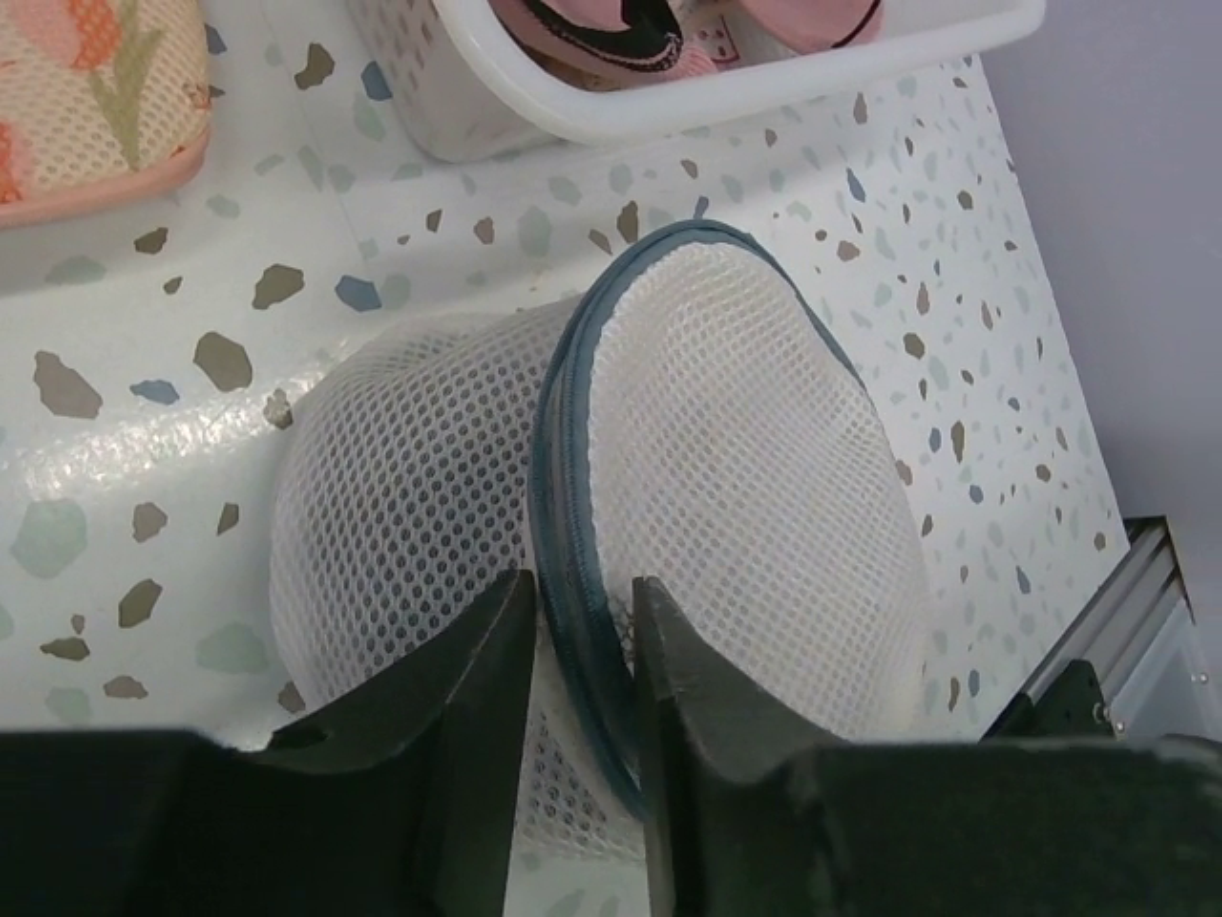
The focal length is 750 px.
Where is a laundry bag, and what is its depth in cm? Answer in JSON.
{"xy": [673, 428], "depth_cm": 17.6}
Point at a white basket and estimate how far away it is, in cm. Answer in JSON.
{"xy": [472, 100], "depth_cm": 21.9}
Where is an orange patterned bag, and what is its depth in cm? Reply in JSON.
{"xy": [104, 77], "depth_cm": 18.5}
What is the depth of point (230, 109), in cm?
23.6
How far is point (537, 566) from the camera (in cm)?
14.9
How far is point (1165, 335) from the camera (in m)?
0.564
